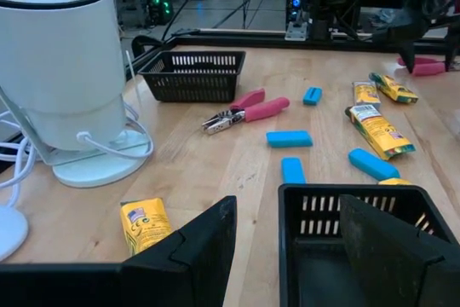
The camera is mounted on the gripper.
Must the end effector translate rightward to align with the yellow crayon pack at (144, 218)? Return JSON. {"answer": false}
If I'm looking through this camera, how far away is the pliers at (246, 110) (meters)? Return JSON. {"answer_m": 0.409}
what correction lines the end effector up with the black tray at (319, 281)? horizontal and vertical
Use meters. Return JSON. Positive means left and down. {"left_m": -0.035, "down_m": 0.110}
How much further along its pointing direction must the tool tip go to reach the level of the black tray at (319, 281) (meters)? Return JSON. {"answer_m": 0.072}
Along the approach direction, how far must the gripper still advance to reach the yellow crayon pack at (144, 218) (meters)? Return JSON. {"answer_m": 0.107}
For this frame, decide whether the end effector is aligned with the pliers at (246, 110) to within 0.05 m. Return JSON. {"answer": true}
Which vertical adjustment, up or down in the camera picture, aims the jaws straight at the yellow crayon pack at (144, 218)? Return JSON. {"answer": "down"}
